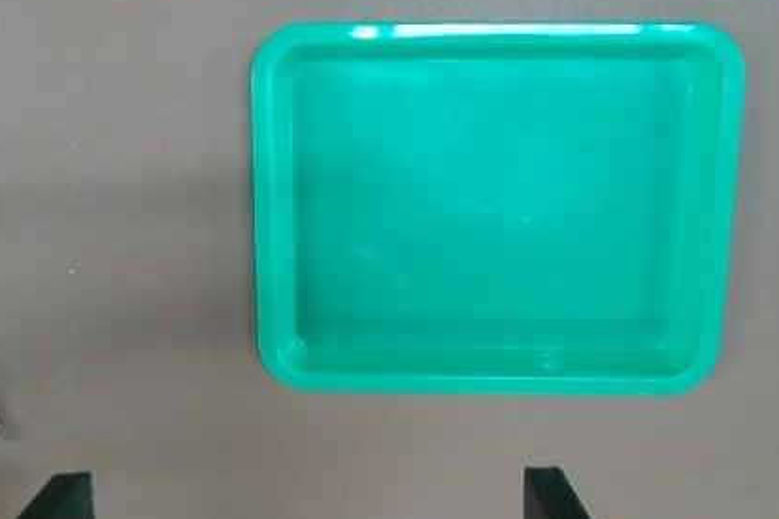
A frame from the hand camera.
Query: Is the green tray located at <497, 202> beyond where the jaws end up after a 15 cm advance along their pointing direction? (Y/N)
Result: Y
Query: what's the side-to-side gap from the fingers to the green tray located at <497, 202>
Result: The left-right offset of the green tray located at <497, 202> with respect to the end effector is 11.7 cm to the right.
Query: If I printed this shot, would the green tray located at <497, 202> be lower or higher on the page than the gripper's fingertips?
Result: In the shot, the green tray located at <497, 202> appears higher than the gripper's fingertips.
